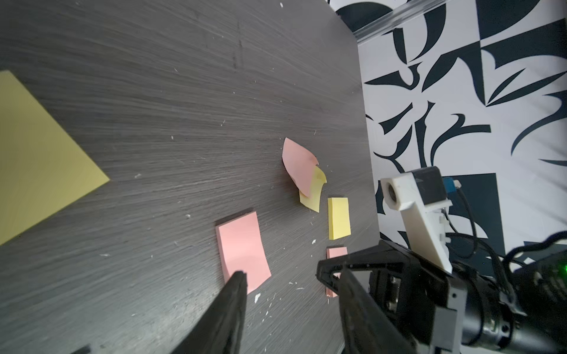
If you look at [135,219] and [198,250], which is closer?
[135,219]

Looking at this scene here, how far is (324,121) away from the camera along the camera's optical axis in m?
0.419

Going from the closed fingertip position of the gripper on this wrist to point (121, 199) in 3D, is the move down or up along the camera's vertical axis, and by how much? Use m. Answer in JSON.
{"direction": "up", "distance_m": 0.030}

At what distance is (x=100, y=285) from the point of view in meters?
0.137

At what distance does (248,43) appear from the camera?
0.267m

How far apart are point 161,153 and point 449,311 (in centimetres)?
25.3

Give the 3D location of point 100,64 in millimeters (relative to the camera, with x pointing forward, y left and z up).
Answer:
(148, 141, 74)

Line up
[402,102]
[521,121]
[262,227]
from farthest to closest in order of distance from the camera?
[402,102] > [521,121] > [262,227]

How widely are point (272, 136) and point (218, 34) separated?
13.1 cm

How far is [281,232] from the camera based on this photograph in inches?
11.23

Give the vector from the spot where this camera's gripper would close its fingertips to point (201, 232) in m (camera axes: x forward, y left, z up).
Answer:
(0.100, 0.086, -0.006)

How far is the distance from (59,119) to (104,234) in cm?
7.7

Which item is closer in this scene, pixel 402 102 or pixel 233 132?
pixel 233 132

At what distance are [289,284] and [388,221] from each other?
532 millimetres

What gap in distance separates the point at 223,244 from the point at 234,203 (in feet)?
0.141

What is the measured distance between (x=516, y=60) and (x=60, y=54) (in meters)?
0.818

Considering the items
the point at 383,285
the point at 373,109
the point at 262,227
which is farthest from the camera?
the point at 373,109

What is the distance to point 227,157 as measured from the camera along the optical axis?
0.226m

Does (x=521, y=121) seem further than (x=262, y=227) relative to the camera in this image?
Yes

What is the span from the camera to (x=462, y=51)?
54.7 cm

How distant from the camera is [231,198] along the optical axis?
8.89 inches

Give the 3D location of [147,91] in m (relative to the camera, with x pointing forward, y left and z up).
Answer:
(0.170, 0.121, 0.063)

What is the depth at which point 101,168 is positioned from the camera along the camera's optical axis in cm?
14.2

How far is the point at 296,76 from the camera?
350 millimetres

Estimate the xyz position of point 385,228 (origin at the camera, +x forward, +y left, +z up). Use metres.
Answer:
(0.698, -0.341, -0.193)

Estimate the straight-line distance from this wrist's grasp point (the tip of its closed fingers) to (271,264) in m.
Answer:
0.184

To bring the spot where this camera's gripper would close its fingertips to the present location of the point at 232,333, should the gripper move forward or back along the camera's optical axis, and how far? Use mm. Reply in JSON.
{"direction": "back", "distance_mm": 18}
